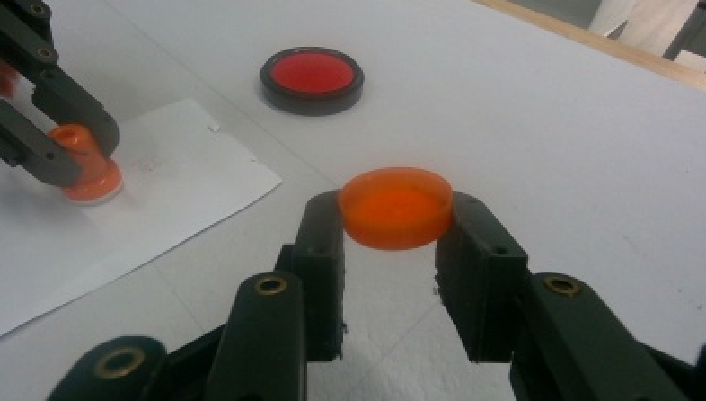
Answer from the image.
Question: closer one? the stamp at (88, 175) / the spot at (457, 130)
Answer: The stamp at (88, 175)

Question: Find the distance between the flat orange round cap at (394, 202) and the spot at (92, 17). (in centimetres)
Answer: 34.5 cm

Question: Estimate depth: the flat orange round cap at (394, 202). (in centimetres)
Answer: 10.6 cm

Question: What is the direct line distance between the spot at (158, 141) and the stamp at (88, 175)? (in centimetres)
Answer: 5.1 cm

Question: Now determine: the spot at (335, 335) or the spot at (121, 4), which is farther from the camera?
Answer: The spot at (121, 4)

